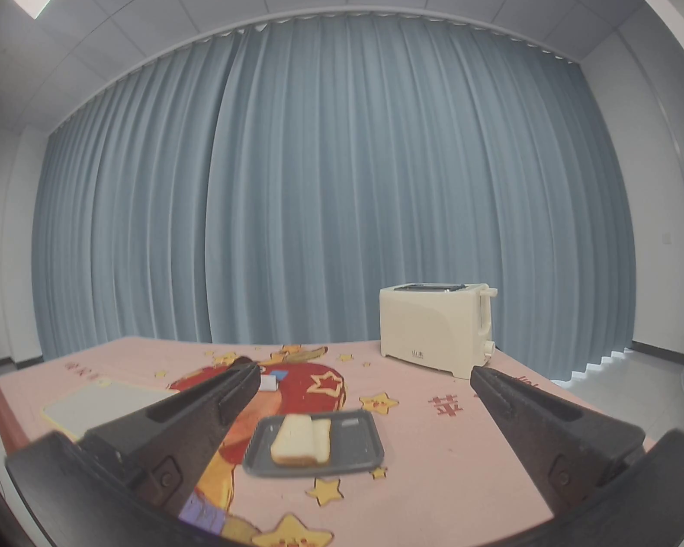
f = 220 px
- Depth check: is the cream toaster near [438, 328] in front of the bread near [302, 439] from the camera's point of view? Answer yes or no.
- No
- Find how much deeper the spot at pixel [499, 139] is than the plate near [360, 445] in this image. Use inches. Say it as you would aloud.
- Thirty inches
- Would the spot at pixel [276, 343] be more than 27 inches from the camera in this shot? Answer yes or no.
- Yes
- Find the distance between the spot at pixel [339, 119] and the camera. Use inches. Say it as you would aloud.
- Forty-two inches
